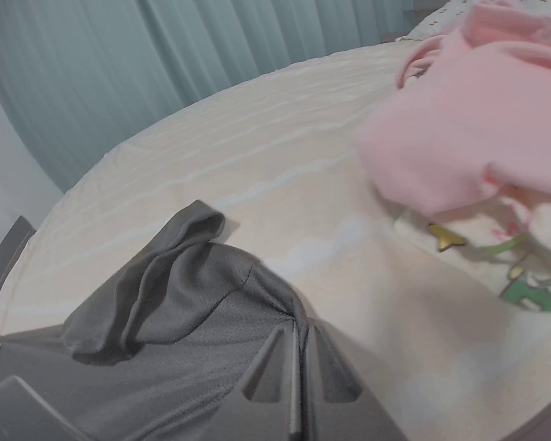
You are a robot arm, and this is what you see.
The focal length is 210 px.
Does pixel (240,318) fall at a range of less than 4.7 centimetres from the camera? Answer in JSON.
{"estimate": false}

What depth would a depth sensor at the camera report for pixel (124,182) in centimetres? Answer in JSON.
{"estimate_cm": 35.1}

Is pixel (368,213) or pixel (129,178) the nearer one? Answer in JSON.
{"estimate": "pixel (368,213)"}

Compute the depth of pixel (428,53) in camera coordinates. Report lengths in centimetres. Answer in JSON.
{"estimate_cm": 12.6}

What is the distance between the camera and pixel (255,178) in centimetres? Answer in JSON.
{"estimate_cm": 17.9}

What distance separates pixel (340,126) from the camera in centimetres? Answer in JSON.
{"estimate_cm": 19.5}

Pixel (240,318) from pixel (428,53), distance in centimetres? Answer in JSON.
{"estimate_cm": 25.9}

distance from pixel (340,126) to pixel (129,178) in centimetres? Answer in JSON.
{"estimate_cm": 39.4}

